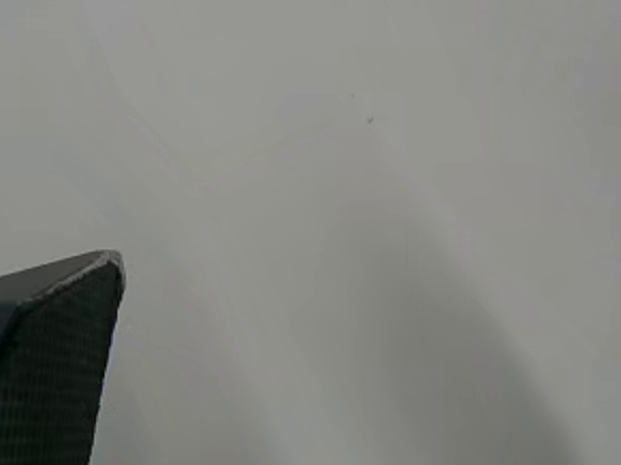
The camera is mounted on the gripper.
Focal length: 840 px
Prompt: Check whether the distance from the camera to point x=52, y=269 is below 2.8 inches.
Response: No.

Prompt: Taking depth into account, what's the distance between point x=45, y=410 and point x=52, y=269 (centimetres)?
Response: 2.0 centimetres.

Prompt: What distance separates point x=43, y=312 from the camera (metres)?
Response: 0.077 metres.

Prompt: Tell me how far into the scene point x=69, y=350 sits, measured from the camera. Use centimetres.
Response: 8.4 centimetres.

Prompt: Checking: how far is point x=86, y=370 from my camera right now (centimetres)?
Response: 9.0 centimetres.

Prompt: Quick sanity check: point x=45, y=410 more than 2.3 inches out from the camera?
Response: Yes.

